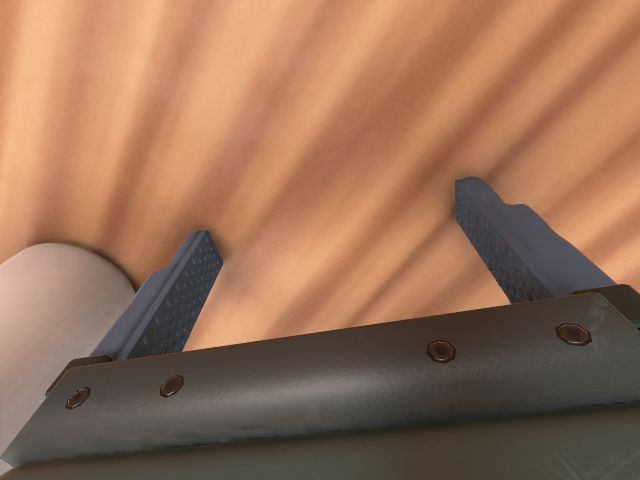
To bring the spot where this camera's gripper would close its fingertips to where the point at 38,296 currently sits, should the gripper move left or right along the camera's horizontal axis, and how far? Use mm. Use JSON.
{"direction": "left", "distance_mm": 116}

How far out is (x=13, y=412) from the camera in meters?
0.109

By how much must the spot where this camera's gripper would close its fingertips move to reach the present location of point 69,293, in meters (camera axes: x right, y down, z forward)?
(-0.110, 0.030, -0.011)

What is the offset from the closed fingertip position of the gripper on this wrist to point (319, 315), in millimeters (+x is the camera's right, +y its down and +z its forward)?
(-5, 48, 29)

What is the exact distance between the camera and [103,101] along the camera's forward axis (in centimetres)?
13.0

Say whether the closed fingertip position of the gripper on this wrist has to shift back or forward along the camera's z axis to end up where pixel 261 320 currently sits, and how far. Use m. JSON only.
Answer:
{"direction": "forward", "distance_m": 0.032}

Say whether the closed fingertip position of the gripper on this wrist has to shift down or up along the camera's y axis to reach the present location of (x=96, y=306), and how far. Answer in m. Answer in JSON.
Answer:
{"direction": "down", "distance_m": 0.037}

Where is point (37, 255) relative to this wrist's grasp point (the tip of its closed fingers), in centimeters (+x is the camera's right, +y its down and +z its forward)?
(-13.1, 1.4, -0.3)

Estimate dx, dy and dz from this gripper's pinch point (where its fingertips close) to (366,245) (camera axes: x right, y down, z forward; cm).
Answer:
(1.8, 1.0, 0.5)

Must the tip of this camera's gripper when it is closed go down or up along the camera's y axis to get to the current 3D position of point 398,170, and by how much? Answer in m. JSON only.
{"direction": "up", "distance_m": 0.022}

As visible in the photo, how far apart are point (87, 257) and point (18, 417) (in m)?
0.070

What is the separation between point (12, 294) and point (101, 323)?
33 mm

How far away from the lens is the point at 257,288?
0.569ft

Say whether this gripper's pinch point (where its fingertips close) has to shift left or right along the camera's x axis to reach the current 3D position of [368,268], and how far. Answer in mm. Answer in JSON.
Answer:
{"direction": "right", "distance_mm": 20}

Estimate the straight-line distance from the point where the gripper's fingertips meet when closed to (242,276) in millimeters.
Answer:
54

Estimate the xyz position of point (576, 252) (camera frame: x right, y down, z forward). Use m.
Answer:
(0.067, 0.003, 0.087)

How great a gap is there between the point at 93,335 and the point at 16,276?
0.125 ft

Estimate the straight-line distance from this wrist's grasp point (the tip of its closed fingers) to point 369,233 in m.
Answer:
0.019

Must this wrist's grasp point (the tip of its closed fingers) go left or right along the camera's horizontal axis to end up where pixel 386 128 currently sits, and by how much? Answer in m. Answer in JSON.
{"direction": "right", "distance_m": 0.022}

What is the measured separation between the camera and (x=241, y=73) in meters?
0.123
